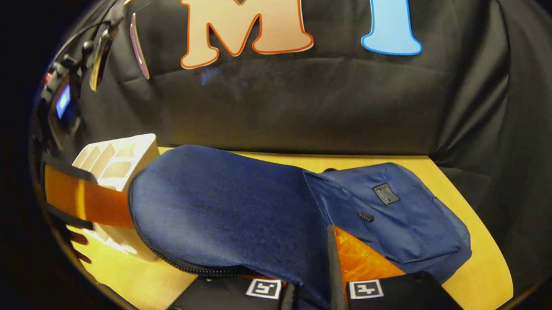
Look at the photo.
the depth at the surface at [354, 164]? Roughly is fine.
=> 0.53 meters
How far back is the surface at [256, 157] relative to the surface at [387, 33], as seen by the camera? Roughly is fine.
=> 0.28 meters
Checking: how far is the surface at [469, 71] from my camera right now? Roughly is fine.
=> 0.30 meters
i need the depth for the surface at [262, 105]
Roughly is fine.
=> 0.55 meters
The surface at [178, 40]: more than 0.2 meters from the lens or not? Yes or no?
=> yes
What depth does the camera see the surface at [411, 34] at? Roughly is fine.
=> 0.32 meters
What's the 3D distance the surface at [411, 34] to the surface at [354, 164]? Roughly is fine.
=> 0.48 meters
